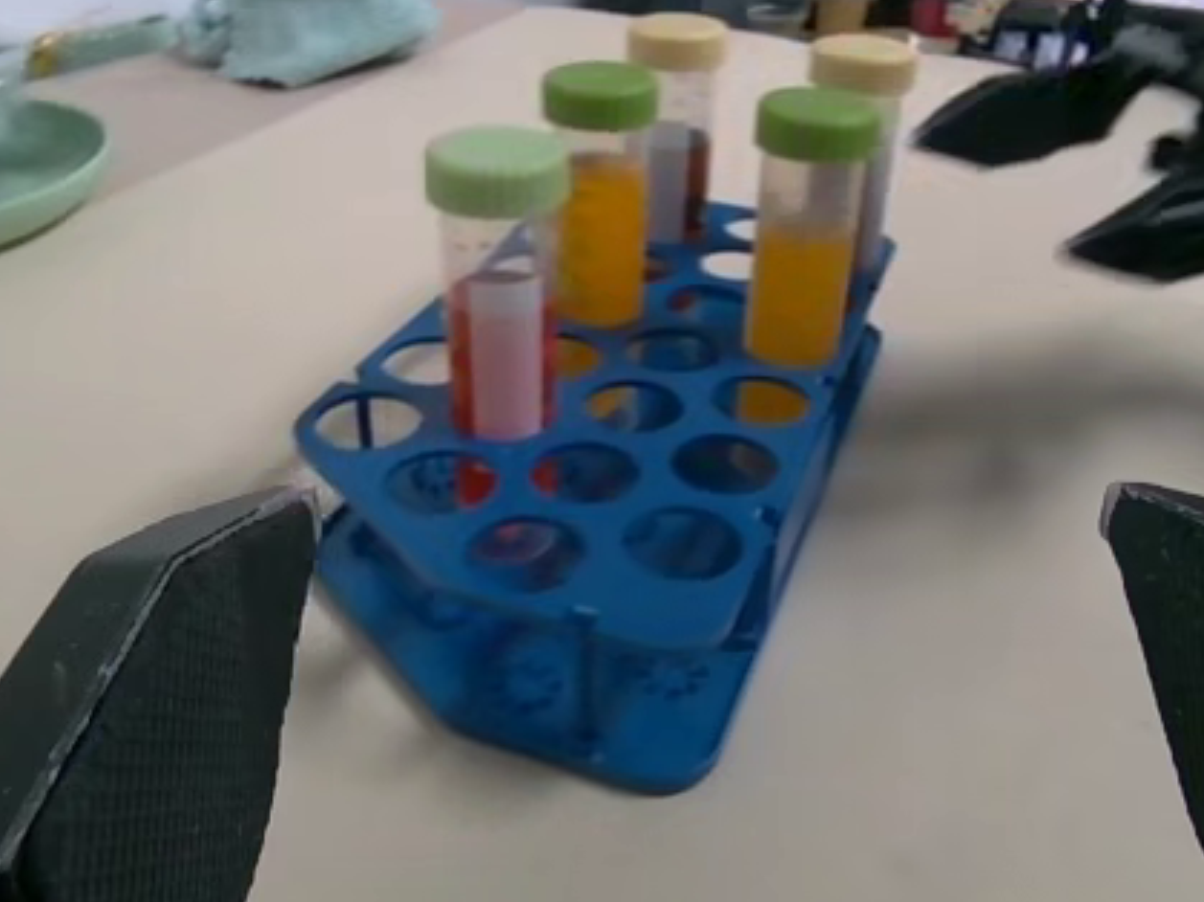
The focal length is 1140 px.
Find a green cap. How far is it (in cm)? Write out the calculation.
Location: (484, 170)
Opposite edges: (426, 173), (567, 173)
Apparent size = 567 − 426 = 141 px
Actual size ≈ 3.3 cm
Depth = focal length × actual size ÷ apparent size = 1140 × 3.3 ÷ 141 = 26.7 cm
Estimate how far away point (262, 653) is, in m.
0.09
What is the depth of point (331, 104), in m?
0.68
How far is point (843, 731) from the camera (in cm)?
27.1
